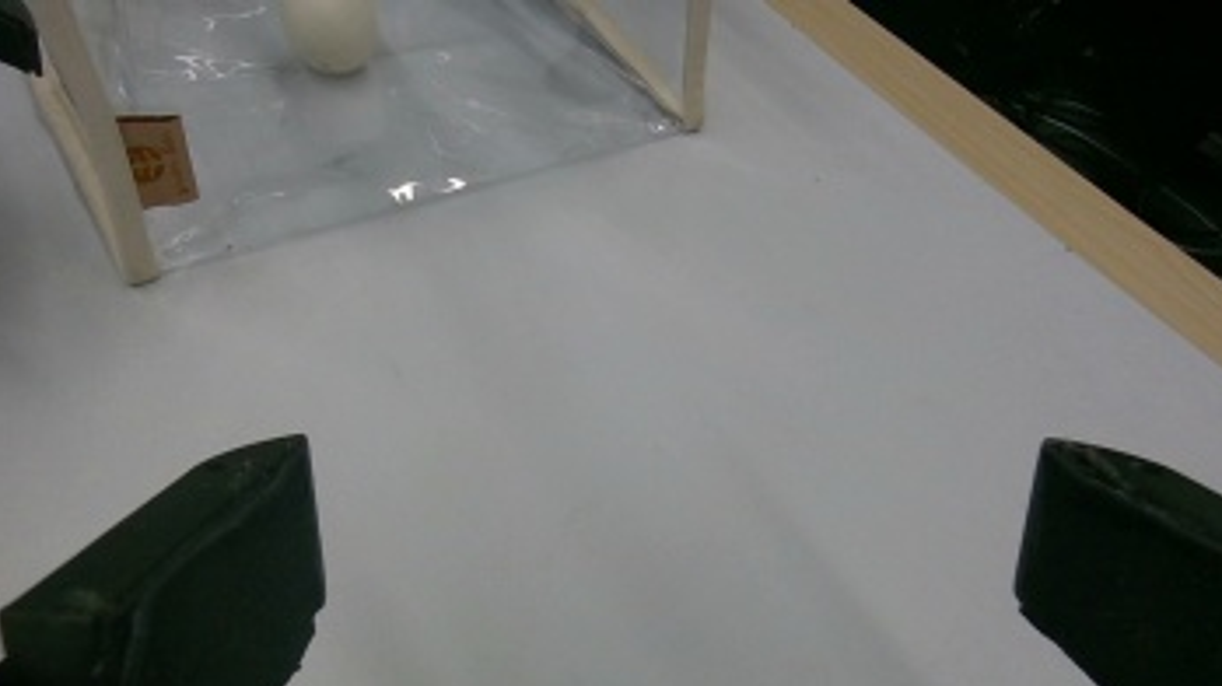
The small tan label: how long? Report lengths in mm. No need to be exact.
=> It's 29 mm long.
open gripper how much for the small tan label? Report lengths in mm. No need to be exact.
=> About 16 mm across.
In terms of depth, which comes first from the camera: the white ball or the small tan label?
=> It's the small tan label.
